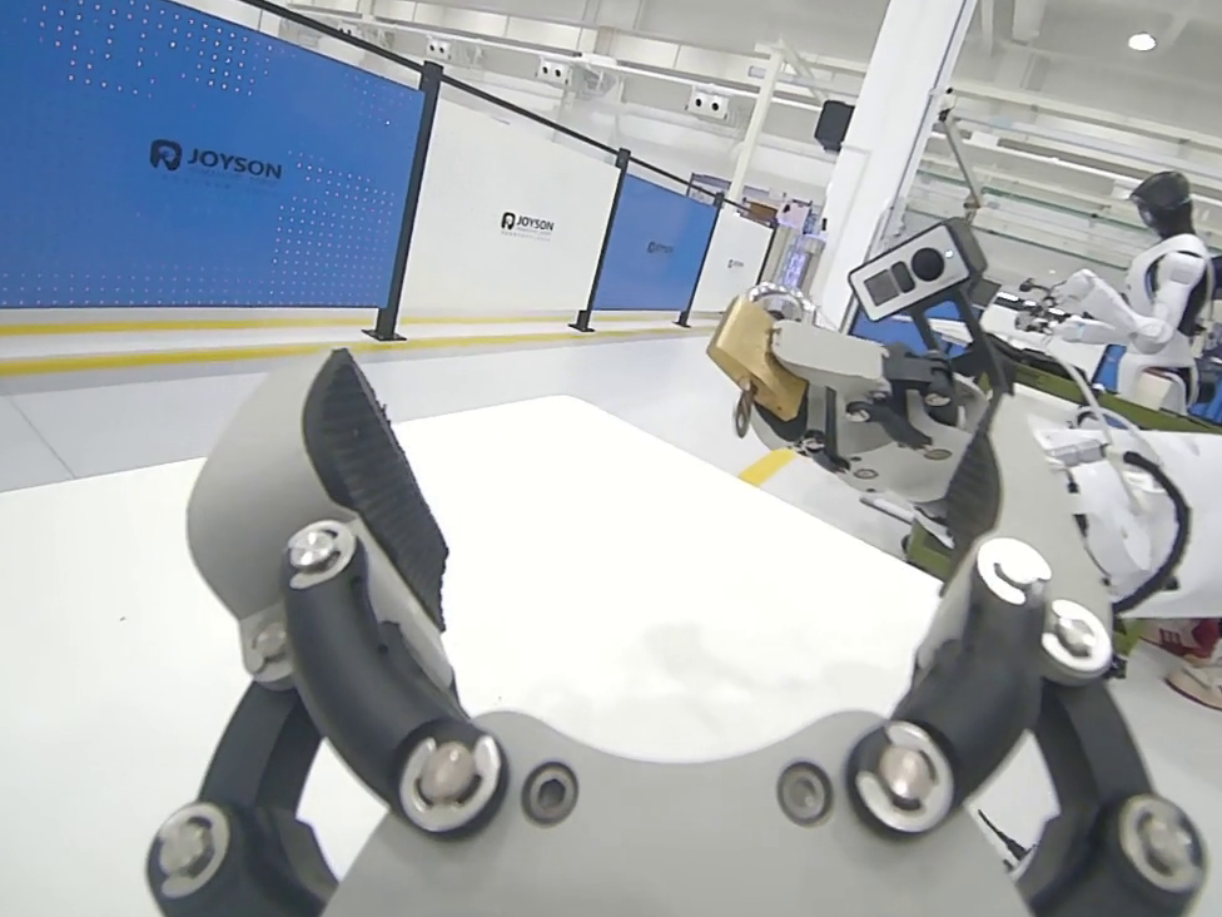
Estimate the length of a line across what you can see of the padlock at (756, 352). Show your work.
True span ≈ 4.7 cm
Endpoints: (724, 319), (803, 399)
Span in pixels = √((803 − 724)² + (399 − 319)²) = 112 px
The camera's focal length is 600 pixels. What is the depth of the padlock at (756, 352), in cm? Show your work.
Distance from the camera = focal length × true span ÷ span in pixels = 600 × 4.7 ÷ 112 = 25.2 cm
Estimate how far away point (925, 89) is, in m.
5.633
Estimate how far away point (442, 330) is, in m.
2.832
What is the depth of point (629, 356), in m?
3.516
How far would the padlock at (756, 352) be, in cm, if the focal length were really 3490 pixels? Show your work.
Distance from the camera = focal length × true span ÷ span in pixels = 3490 × 4.7 ÷ 112 = 146.5 cm
